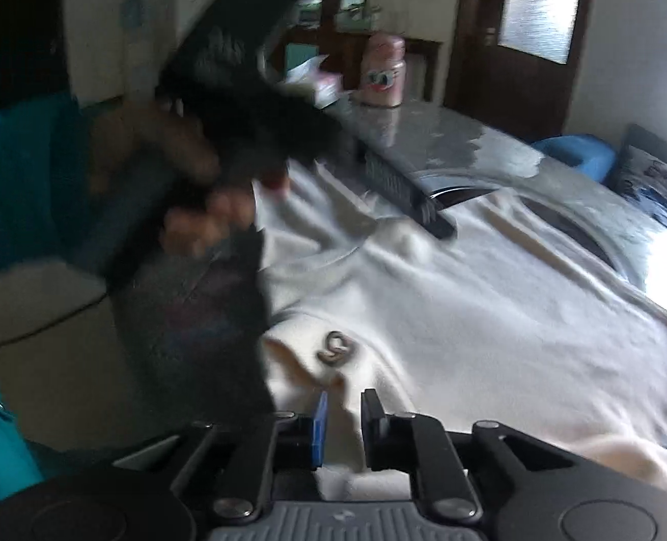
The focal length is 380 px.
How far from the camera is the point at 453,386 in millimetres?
200

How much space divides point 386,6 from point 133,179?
2678 mm

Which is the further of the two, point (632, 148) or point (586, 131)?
point (586, 131)

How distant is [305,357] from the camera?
0.566ft

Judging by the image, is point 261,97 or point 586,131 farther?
point 586,131

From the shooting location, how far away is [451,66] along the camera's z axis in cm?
213.6

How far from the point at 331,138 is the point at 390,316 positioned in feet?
0.412

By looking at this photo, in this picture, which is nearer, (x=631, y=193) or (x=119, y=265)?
(x=119, y=265)

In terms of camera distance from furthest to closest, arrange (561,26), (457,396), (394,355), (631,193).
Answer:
(561,26)
(631,193)
(394,355)
(457,396)

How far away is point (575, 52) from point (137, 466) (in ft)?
7.340

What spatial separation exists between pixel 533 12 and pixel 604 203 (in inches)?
76.90

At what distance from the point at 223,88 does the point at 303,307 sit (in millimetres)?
138

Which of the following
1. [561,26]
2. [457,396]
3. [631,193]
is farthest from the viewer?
[561,26]

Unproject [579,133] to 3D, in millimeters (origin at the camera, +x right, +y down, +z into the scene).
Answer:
(1238, -735, 1544)

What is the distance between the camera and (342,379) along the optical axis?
0.545 feet

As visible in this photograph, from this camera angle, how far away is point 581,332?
24.4cm

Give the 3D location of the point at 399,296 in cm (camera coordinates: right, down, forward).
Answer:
(4.6, 1.8, 26.0)

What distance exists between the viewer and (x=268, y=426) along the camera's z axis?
3.33 inches

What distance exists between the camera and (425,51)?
2.134 meters

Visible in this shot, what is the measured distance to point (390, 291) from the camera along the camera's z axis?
0.263 meters

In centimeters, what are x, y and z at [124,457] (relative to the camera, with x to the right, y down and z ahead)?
(-4.5, 3.9, 6.5)

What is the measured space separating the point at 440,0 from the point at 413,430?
2.619m

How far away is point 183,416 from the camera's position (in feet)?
0.584
